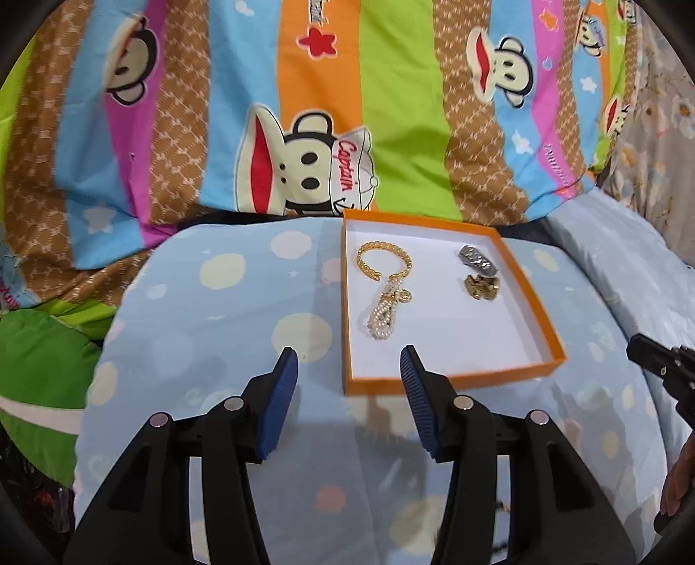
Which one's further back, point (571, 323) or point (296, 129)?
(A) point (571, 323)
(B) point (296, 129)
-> B
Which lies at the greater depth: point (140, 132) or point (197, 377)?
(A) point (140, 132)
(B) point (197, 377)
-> A
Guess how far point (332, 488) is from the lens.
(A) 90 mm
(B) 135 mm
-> B
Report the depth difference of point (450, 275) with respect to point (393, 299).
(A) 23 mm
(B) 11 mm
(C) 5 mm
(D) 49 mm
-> D
